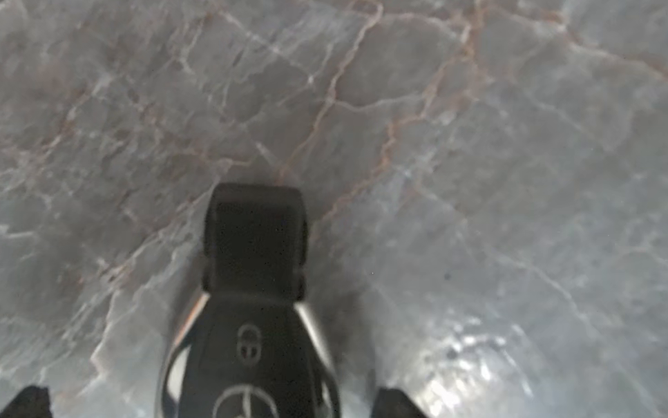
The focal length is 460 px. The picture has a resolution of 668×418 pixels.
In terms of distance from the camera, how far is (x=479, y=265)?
0.106 m

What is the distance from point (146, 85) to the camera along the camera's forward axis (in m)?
0.086

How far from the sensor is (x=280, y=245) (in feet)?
0.283

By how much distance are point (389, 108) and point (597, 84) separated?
0.127 ft

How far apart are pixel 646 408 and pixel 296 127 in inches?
3.49

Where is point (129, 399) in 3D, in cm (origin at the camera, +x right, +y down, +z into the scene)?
(-4.6, 3.9, 10.1)

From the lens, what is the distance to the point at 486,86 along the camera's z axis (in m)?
0.097

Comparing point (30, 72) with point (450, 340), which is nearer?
point (30, 72)

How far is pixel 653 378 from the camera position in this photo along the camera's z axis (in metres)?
0.117

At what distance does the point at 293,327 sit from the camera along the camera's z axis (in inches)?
3.48

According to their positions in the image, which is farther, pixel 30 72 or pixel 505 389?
pixel 505 389

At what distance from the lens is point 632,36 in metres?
0.100

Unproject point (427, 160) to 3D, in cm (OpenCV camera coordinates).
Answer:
(1.7, -0.9, 9.9)

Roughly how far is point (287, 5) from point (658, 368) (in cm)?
10.0

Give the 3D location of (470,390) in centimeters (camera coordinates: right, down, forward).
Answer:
(2.6, 3.4, 11.2)

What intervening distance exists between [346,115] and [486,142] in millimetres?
28

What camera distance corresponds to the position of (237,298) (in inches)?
3.40

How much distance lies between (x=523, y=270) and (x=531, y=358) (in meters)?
0.017

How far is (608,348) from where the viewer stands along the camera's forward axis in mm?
114

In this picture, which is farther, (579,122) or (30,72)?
(579,122)

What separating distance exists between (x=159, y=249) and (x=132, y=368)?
1.03 inches
